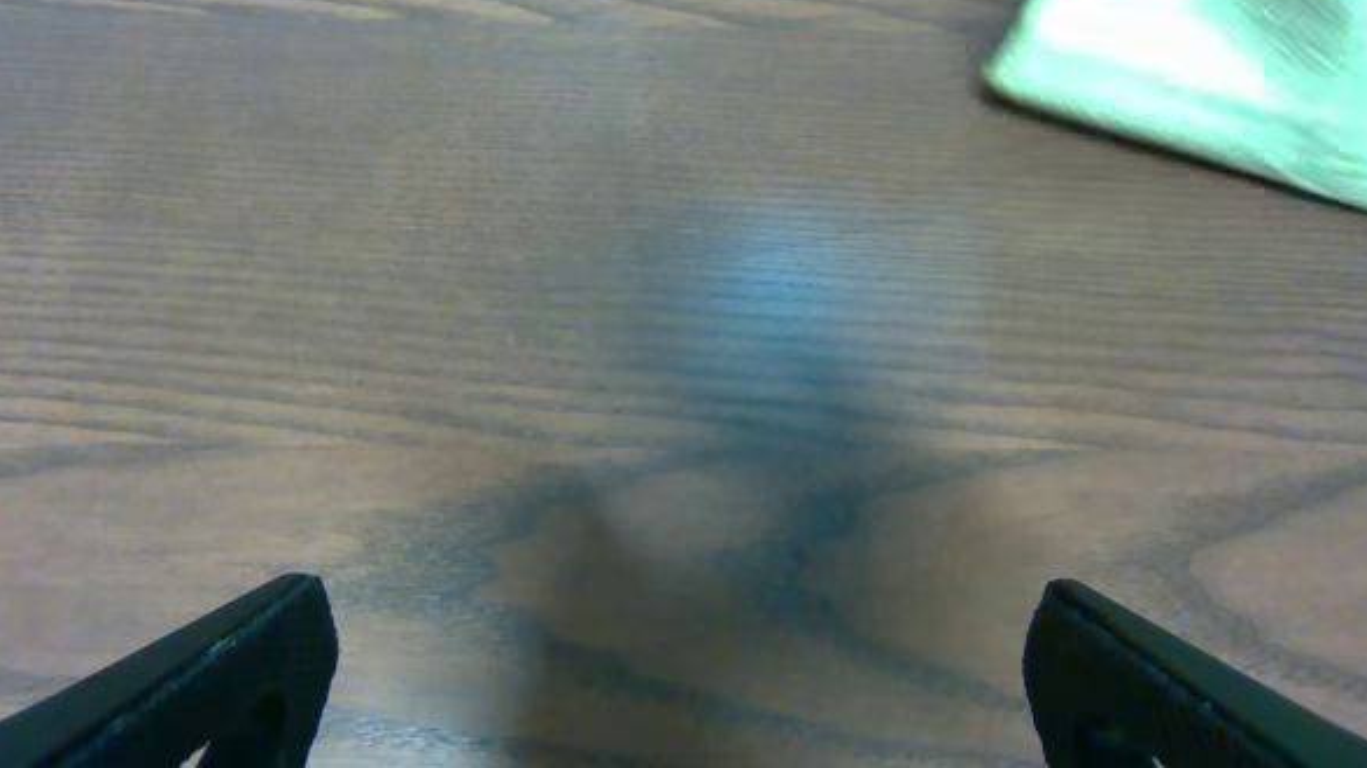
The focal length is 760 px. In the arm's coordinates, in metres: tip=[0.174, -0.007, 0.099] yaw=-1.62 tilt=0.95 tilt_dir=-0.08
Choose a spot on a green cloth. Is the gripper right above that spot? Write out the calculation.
Green cloth: pixel (1214, 40)
Going straight down, the gripper lands at: (650, 689)
Error right in the image ≈ 0.217 m
Error up in the image ≈ 0.233 m
Image right, in the arm's axes = (cos(yaw), sin(yaw)) = (cos(-1.62), sin(-1.62)) = (-0.049, -0.999)
Image up, in the arm's axes = (-sin(yaw), cos(yaw)) = (0.999, -0.049)
Move = error right · image right + error up · image up = 0.217 · (-0.049, -0.999) + 0.233 · (0.999, -0.049) = (0.222, -0.228) m
Target = tip + move = (0.174, -0.007) + (0.222, -0.228) = (0.396, -0.235) m
Length of the move = √(0.222² + (-0.228)²) = 0.318 m
Lined up (within 0.02 m)? 0.318 ≥ 0.02, so no
